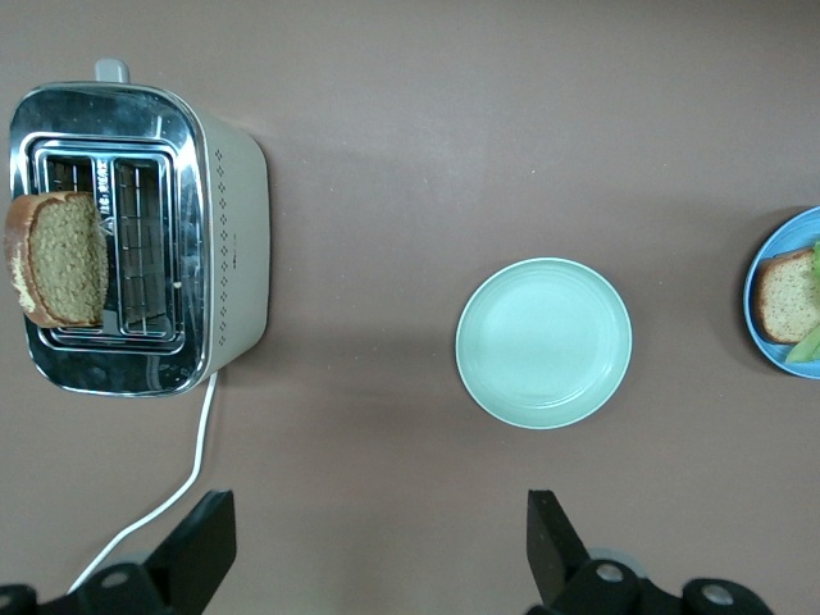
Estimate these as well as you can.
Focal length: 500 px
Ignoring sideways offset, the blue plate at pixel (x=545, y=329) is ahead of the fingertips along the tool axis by 41.3 centimeters.
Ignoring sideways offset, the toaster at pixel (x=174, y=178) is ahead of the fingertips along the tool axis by 22.9 centimeters.
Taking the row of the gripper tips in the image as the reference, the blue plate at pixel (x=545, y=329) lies above it.
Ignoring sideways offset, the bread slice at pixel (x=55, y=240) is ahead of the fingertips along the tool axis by 21.1 centimeters.
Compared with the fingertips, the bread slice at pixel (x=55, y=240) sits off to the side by 25.7 centimeters to the left.
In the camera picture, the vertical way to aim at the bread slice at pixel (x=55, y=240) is up.
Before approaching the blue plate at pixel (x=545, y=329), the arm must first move 16.1 centimeters to the right and 0.7 centimeters up.
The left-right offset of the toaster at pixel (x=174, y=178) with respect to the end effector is 17.4 centimeters to the left.
